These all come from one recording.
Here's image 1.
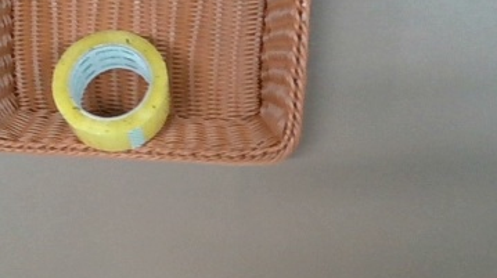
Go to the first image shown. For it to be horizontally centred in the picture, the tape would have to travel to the right.
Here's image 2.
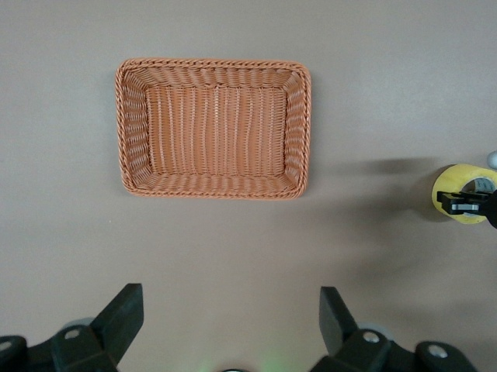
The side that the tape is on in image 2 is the right.
